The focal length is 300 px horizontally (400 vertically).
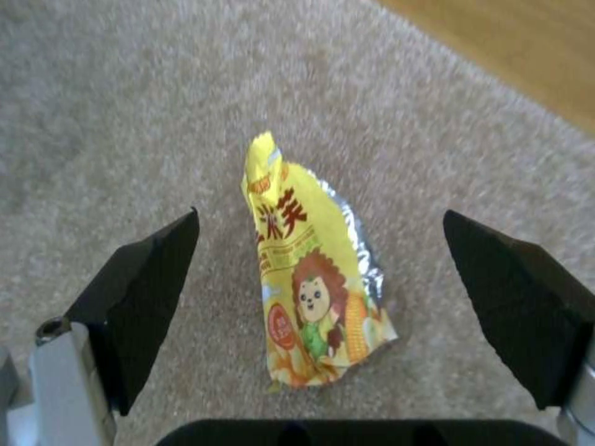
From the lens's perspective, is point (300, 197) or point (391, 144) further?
point (391, 144)

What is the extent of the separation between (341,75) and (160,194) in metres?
0.154

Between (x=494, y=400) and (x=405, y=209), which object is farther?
(x=405, y=209)

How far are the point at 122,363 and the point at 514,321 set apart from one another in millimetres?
108

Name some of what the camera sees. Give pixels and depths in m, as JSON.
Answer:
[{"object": "wrapper", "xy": [316, 272], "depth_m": 0.165}]

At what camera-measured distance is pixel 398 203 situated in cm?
20.5

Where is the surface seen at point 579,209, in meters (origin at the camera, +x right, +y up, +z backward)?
(0.189, 0.008, -0.201)

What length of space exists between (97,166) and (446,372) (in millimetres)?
254

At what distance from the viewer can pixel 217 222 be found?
0.203 meters

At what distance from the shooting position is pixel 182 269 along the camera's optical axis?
0.107m

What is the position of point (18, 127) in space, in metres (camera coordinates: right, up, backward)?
(-0.215, 0.056, -0.231)

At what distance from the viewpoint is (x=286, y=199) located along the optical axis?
0.169m

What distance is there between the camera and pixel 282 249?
0.167 m

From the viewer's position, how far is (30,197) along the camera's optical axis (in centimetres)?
21.1

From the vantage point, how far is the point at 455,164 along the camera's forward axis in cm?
21.3

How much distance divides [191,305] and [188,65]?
5.89 inches

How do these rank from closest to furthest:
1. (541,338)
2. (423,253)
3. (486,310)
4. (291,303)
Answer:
(541,338), (486,310), (291,303), (423,253)

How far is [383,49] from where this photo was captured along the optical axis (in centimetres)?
24.8
